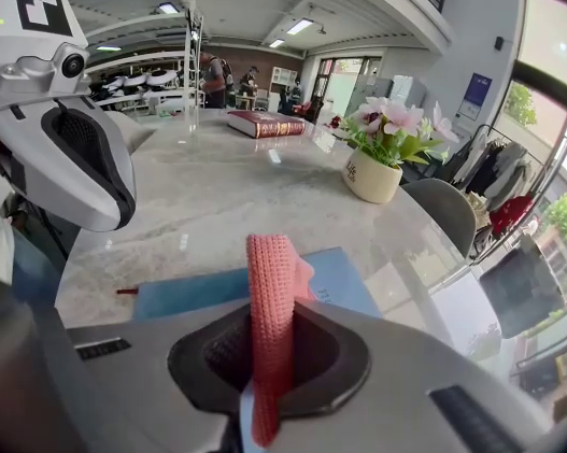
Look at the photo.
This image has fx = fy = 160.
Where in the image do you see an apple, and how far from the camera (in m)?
Not in this picture

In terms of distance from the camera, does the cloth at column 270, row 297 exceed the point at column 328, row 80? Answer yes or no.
No

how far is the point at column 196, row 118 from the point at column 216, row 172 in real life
Approximately 0.443m

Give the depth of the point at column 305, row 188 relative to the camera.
Approximately 0.284m

